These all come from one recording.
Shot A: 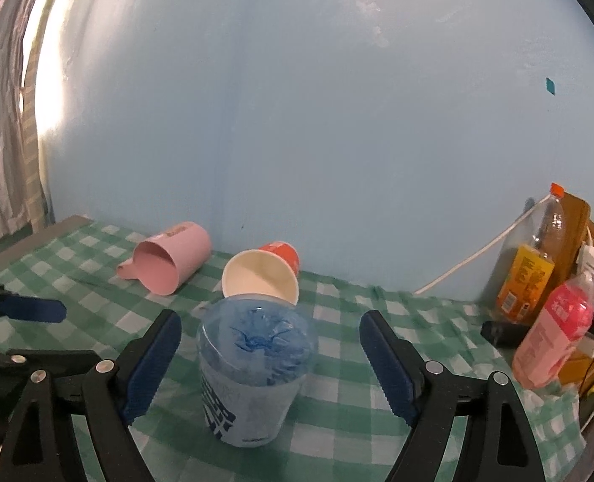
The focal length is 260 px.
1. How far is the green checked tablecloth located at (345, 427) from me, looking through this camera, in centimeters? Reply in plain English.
The green checked tablecloth located at (345, 427) appears at a camera distance of 18.2 centimeters.
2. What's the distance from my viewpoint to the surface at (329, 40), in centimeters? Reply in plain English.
The estimated depth of the surface at (329, 40) from the camera is 29.7 centimeters.
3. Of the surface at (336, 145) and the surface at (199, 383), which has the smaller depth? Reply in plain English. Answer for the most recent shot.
Between the surface at (336, 145) and the surface at (199, 383), the one that comes first in depth is the surface at (199, 383).
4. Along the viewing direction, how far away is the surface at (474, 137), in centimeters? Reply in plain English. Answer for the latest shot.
Measured from the camera, the surface at (474, 137) is 32.2 centimeters away.
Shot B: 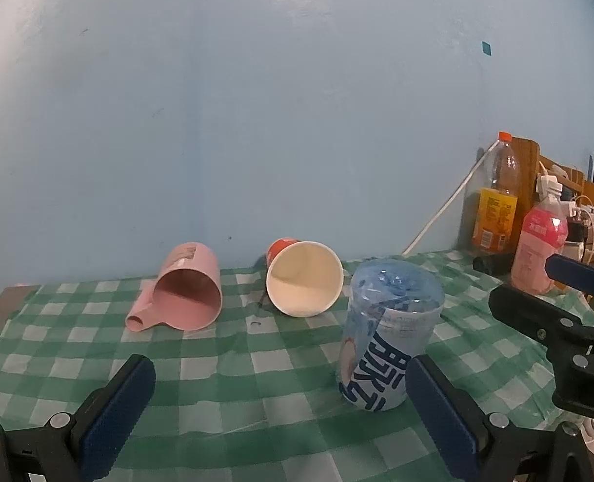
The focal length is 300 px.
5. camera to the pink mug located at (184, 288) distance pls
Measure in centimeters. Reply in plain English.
The pink mug located at (184, 288) lies at roughly 36.5 centimeters from the camera.
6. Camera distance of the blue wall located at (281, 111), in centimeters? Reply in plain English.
The blue wall located at (281, 111) lies at roughly 40.7 centimeters from the camera.
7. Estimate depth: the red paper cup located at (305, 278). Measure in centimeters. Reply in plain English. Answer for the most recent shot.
The scene depth at the red paper cup located at (305, 278) is 39.1 centimeters.
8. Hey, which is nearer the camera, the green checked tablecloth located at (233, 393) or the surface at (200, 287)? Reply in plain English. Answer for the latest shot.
Of the green checked tablecloth located at (233, 393) and the surface at (200, 287), the lower depth value goes to the green checked tablecloth located at (233, 393).
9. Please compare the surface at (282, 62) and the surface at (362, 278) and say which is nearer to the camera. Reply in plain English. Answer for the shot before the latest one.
When the surface at (282, 62) and the surface at (362, 278) are compared by distance to the camera, the closer is the surface at (282, 62).
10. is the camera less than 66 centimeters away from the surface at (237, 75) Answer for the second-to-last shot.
yes
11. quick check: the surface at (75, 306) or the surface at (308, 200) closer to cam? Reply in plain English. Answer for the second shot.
Between the surface at (75, 306) and the surface at (308, 200), the one more in the foreground is the surface at (75, 306).
